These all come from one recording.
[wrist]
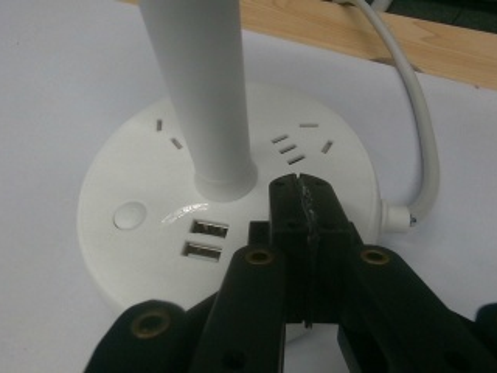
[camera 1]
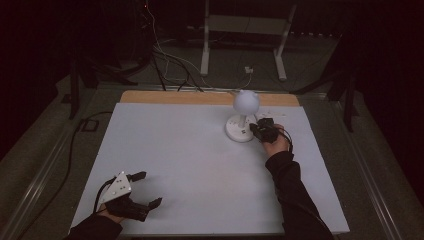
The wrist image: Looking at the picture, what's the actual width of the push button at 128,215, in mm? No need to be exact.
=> 12
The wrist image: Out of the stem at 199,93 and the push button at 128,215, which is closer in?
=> stem
